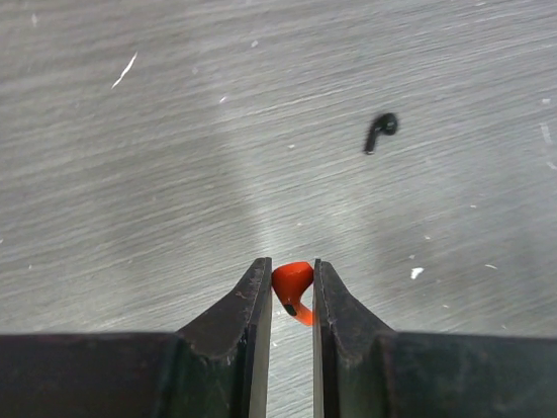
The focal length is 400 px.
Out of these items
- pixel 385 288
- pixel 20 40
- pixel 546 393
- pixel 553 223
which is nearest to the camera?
pixel 546 393

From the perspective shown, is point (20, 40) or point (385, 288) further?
point (385, 288)

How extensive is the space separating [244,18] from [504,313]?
0.958ft

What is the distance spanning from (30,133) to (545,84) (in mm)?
364

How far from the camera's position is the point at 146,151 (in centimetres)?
25.3

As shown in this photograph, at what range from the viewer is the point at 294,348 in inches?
10.83

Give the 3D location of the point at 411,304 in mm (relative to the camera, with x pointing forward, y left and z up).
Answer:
(289, -100, -71)

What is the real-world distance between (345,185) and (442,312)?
0.408 ft

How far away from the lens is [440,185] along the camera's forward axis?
0.29 metres

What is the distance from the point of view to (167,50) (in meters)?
0.25

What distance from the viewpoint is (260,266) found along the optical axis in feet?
0.44

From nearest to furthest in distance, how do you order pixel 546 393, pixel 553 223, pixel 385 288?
pixel 546 393 < pixel 385 288 < pixel 553 223

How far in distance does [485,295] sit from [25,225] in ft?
1.07

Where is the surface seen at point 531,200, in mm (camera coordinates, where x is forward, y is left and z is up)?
(303, -200, 6)

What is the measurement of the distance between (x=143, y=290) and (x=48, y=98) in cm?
13.0

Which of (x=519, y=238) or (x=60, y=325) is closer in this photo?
(x=60, y=325)

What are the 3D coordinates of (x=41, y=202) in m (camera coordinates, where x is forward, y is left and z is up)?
(0.244, 0.143, 0.004)

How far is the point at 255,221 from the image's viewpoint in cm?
26.7

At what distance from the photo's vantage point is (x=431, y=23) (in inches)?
11.11

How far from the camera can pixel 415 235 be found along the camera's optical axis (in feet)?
0.94

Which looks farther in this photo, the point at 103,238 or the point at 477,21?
the point at 477,21

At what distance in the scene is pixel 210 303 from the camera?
264 millimetres

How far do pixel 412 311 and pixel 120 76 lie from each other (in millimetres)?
256
